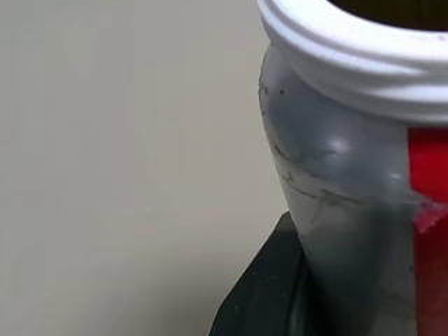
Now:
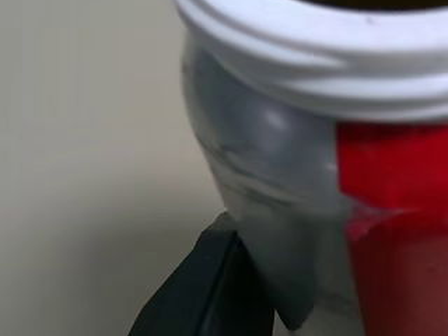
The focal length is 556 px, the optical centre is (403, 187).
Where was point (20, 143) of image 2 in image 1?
[172, 257]
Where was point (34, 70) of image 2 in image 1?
[168, 189]
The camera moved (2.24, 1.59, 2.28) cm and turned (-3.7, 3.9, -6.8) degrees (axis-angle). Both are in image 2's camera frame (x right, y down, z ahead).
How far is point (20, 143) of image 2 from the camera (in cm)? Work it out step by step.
Match in image 1: (172, 257)
Lens distortion: too large to triangulate
Depth ≈ 17.9 cm
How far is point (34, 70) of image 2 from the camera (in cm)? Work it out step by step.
Match in image 1: (168, 189)
Lens distortion: too large to triangulate
Depth ≈ 19.9 cm
